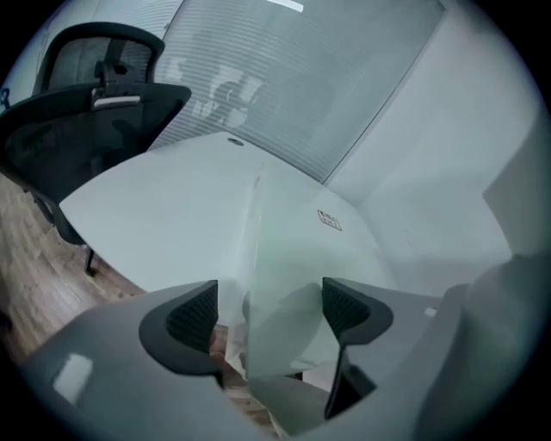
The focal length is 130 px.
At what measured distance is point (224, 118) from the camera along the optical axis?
1.528ft

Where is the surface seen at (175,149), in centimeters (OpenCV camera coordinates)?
(-23.8, -16.7, 24.5)

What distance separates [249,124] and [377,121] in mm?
590

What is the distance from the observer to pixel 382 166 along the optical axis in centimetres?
55.3

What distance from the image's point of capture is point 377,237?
0.539 meters

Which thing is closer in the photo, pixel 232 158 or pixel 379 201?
pixel 232 158

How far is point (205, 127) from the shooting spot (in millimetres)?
483

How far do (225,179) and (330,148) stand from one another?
0.530m

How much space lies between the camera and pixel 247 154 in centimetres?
42.2

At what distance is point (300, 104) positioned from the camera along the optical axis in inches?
16.95

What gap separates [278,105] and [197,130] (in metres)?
0.386

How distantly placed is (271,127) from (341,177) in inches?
16.56

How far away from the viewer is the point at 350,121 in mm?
454

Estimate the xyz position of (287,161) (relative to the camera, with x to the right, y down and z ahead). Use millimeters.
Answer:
(65, -281, 602)

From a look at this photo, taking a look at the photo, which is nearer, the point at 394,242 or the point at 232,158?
the point at 232,158

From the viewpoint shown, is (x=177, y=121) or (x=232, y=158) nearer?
(x=232, y=158)

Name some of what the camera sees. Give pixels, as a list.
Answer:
- sheet (301, 249)

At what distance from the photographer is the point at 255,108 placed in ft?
1.461
